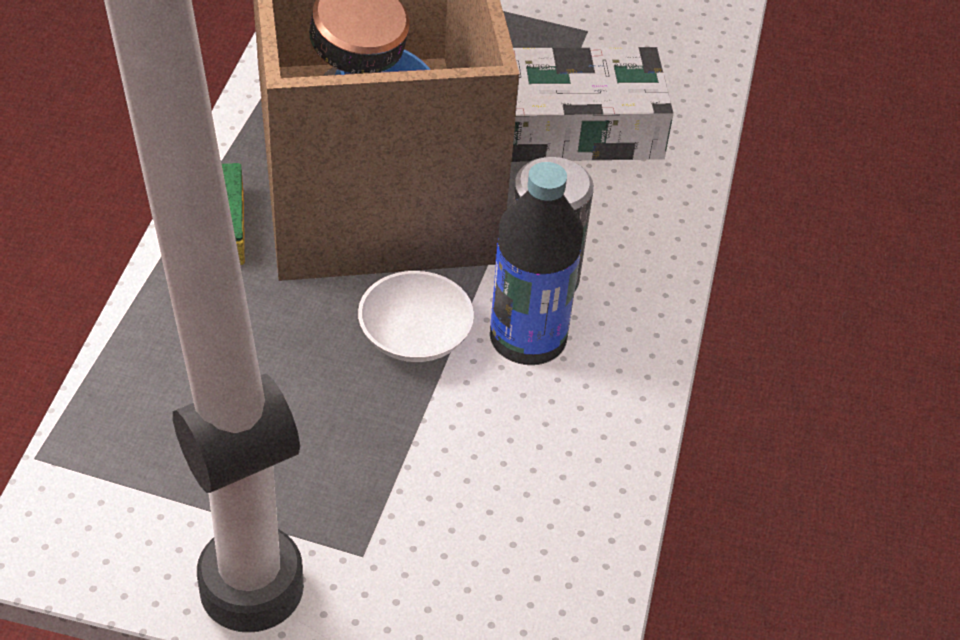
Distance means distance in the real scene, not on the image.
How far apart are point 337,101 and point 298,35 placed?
0.331 metres

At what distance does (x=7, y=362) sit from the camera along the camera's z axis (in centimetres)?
223.1

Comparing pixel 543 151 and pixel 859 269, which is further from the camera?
pixel 859 269

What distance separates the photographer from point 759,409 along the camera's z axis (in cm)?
225.1

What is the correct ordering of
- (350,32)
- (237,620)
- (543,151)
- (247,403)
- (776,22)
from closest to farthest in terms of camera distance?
1. (247,403)
2. (237,620)
3. (350,32)
4. (543,151)
5. (776,22)

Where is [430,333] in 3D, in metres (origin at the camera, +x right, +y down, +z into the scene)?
(-0.043, 0.012, 1.340)

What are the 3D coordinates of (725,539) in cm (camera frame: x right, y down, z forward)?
(33.1, 29.6, 209.9)

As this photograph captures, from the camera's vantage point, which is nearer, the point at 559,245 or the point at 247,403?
the point at 247,403

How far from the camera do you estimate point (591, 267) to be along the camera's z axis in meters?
1.409

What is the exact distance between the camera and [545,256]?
4.031ft

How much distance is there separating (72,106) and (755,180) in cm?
114.2

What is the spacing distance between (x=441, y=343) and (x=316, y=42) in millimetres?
283

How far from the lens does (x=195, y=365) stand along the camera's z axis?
3.157ft

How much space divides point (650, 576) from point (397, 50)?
0.501m

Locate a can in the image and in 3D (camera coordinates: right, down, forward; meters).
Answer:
(359,34), at (-0.103, -0.245, 1.338)

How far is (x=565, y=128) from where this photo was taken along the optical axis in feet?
4.814

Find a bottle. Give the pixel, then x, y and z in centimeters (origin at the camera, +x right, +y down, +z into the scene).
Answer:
[536,270], at (4.5, -3.9, 124.0)

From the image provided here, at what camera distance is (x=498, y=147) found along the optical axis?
1.296 m

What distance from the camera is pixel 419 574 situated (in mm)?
1185
